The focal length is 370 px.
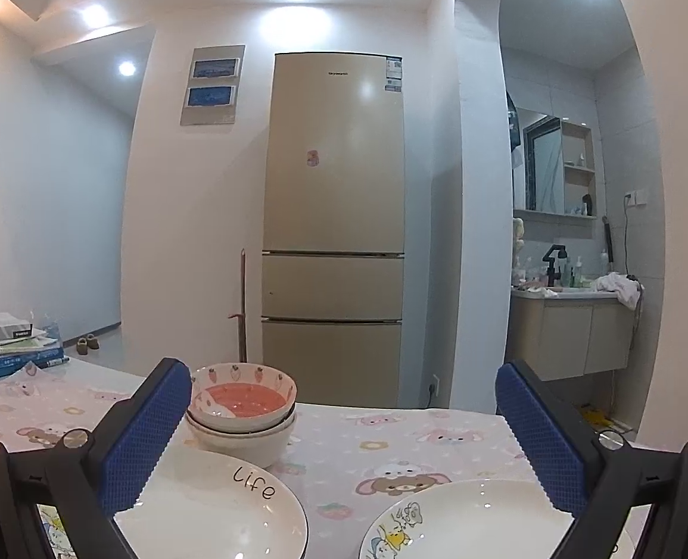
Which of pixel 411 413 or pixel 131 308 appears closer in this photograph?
pixel 411 413

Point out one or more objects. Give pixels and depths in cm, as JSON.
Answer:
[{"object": "white bowl", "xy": [245, 440], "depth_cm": 30.7}, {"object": "pink-lined bowl", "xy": [242, 399], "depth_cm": 40.1}]

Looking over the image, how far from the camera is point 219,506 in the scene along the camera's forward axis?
260 mm

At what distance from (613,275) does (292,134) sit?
172.8 centimetres

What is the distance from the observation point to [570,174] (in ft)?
6.025

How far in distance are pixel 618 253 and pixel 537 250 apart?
0.588m

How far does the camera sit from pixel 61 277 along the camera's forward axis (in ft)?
8.250

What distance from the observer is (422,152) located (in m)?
1.823

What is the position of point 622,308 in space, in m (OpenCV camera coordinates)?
(1.403, 0.175, 1.457)

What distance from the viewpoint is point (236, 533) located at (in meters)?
0.228

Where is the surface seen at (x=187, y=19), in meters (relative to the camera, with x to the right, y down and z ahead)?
(-0.981, -1.596, 1.694)

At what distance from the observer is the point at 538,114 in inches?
72.02

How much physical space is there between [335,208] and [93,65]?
2.559m

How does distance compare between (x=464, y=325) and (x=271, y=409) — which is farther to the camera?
(x=464, y=325)

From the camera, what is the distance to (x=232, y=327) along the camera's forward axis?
5.861 ft

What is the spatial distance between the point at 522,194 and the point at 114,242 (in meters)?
3.750

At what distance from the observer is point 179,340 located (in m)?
1.790

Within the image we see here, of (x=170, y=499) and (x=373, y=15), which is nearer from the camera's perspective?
(x=170, y=499)
